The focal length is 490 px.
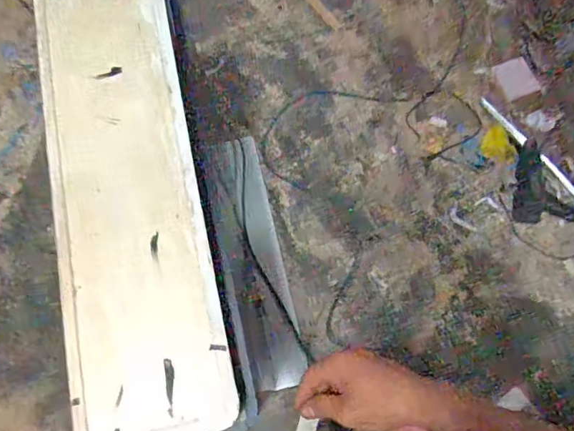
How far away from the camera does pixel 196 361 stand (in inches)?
25.72

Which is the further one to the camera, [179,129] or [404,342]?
[404,342]

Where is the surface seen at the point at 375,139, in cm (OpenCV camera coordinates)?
(26.9, -23.2, 148.5)

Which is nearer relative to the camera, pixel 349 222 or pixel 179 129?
pixel 179 129

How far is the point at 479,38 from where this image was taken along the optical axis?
5.069 feet

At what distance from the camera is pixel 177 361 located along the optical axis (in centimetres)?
65.5

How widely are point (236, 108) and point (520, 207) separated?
86.0 centimetres

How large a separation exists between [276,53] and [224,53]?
0.17 metres

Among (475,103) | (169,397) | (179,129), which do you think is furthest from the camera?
(475,103)

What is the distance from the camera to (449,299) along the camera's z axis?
4.407ft

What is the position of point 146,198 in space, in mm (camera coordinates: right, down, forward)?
(-205, -25, 715)

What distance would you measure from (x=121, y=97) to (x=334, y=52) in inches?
39.43

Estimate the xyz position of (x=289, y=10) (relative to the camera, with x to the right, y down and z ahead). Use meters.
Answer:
(0.009, -0.667, 1.596)

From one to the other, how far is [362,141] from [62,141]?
3.098 ft

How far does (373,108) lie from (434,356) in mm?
750

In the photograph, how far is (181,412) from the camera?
25.06 inches

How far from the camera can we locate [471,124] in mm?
1461

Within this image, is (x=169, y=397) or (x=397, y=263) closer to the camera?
(x=169, y=397)

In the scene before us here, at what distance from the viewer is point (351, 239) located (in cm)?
140.8

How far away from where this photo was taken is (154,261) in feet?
2.27

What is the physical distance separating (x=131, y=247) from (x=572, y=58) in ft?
4.18

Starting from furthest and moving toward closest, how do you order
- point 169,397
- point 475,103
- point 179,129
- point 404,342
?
point 475,103, point 404,342, point 179,129, point 169,397

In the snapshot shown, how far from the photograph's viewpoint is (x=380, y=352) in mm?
1289
